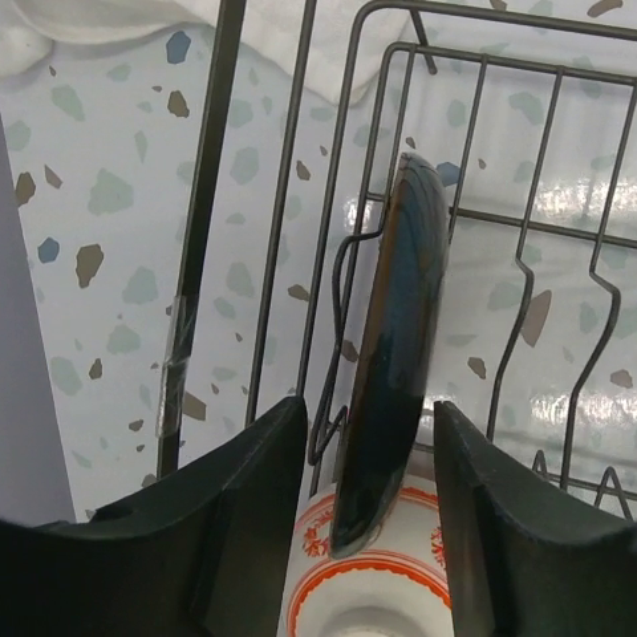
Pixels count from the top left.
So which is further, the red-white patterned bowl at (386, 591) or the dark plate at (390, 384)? the red-white patterned bowl
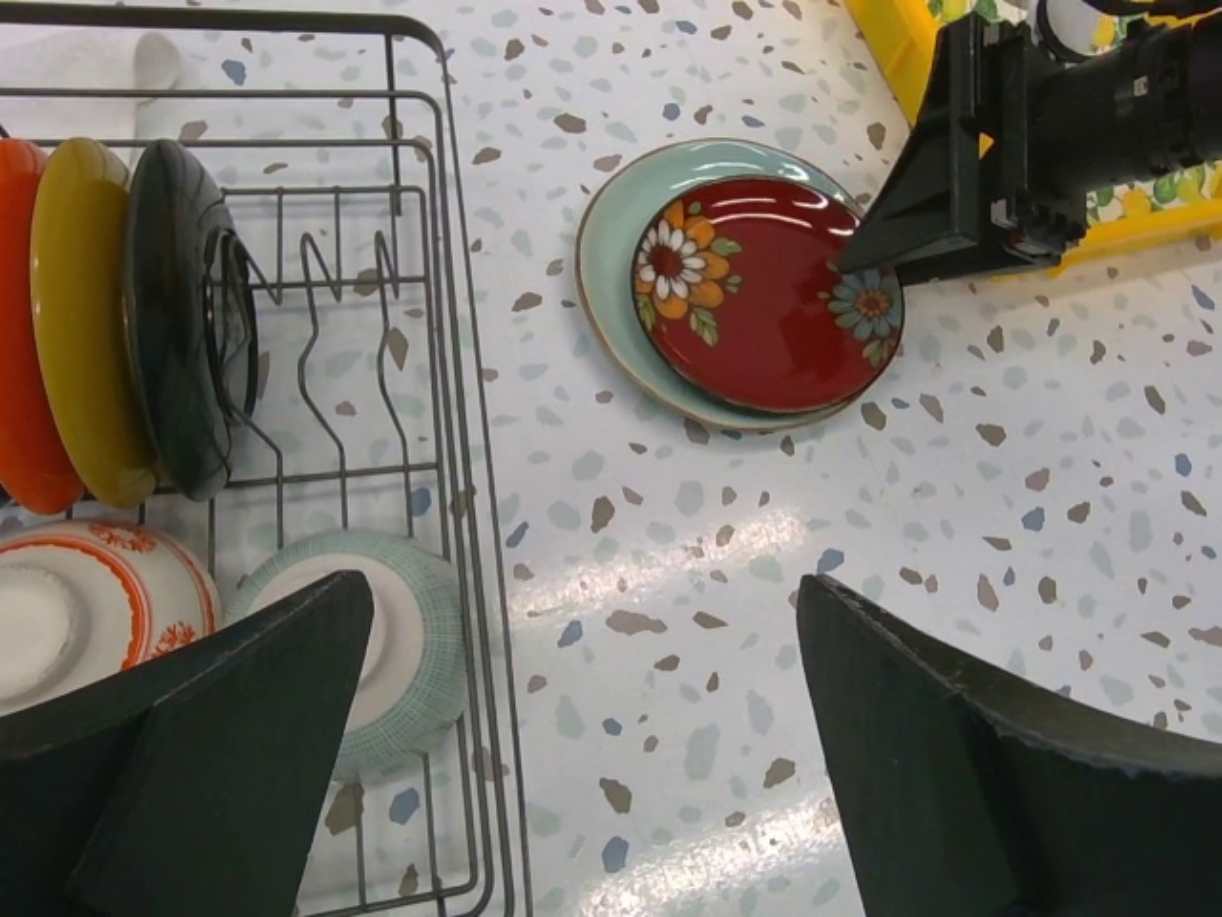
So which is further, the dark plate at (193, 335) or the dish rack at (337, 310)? the dish rack
